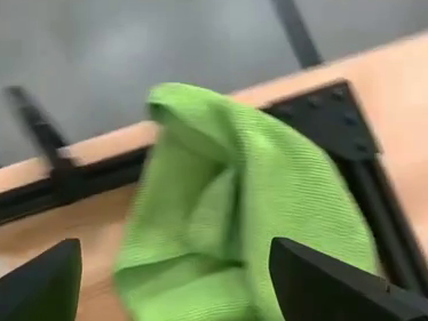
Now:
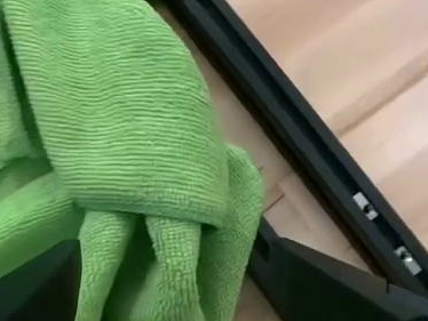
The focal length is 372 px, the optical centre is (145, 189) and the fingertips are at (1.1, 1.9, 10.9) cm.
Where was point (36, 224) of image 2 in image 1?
[224, 317]
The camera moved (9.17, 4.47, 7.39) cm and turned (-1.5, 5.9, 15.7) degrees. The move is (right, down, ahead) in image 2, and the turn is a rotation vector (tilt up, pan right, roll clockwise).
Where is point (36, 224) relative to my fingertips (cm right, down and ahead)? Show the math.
In image 1: (224, 317)
Lens distortion: small
Corrected for the turn = (224, 317) rotated by (1.5, -5.9, -15.7) degrees = (214, 284)
Shift in x = 214 - 36 = 178 px
Pixels from centre = 214 - 145 = 69 px
Depth = (focal length * move right - pixels from centre * move ahead) / shift = (372 * 9.17 - 69 * 7.39) / 178 = (3411.24 - 509.91) / 178 = 2901.33 / 178 = 16.3 cm
Right of the camera = (x - centre x) * depth / focal length = (36 - 145) * 16.3 / 372 = -4.8 cm
Down from the camera = (y - centre y) * depth / focal length = (224 - 189) * 16.3 / 372 = 1.5 cm
Offset = (right, down, depth) - fingertips = (-4.8, 1.5, 16.3) - (1.1, 1.9, 10.9) = (-5.9, -0.4, 5.4) cm
Between the fingers? no
